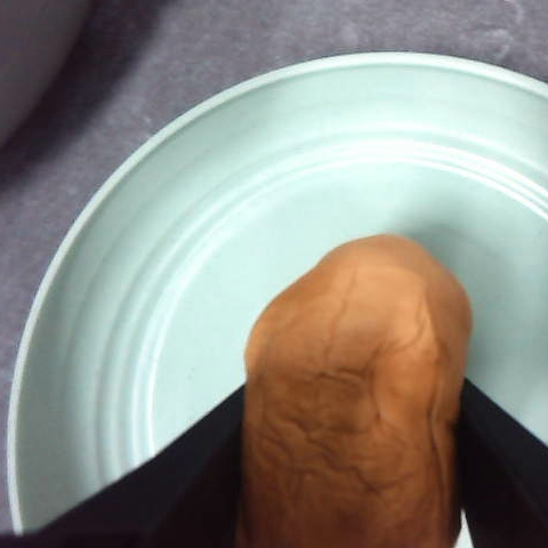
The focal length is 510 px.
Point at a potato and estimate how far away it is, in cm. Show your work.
Position in the image: (356, 353)
Edges: (246, 388), (458, 398)
Span in pixels = √((458 − 246)² + (398 − 388)²) = 212 px
True span ≈ 4.1 cm
Depth = focal length × true span ÷ span in pixels = 510 × 4.1 ÷ 212 = 9.9 cm
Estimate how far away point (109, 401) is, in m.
0.165
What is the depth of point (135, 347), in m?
0.168
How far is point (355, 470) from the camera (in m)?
0.088
